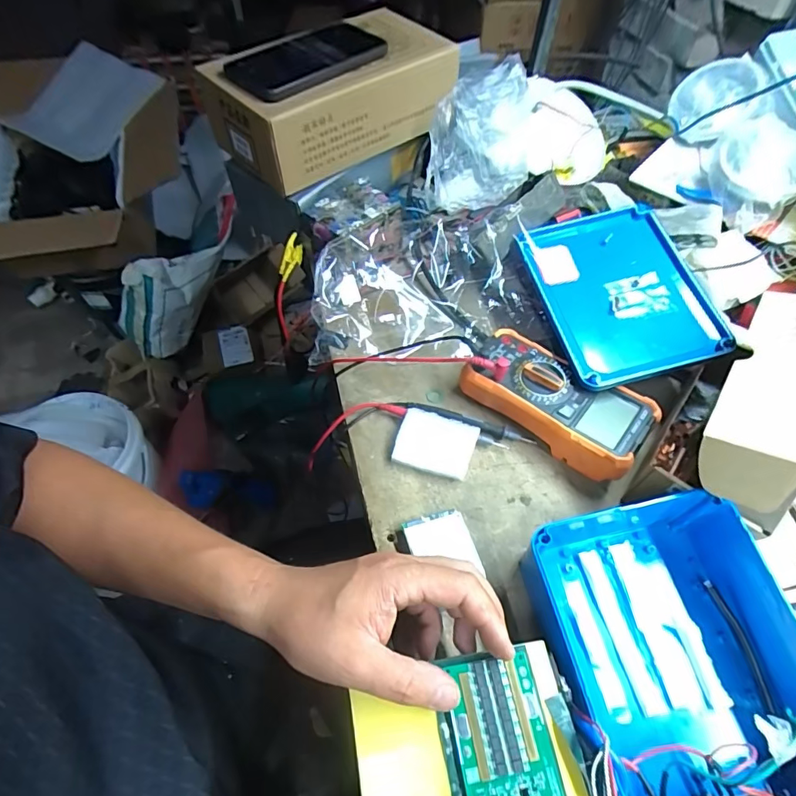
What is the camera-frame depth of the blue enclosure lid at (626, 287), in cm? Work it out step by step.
Edges: (590, 215), (662, 373)
True span across the view: about 17.2 cm
Span in pixels = sqrt((662 - 590)^2 + (373 - 215)^2) = 174 px
Focal length: about 460 px
Depth = focal length * true span / span in pixels = 460 * 17.2 / 174 = 45.5 cm
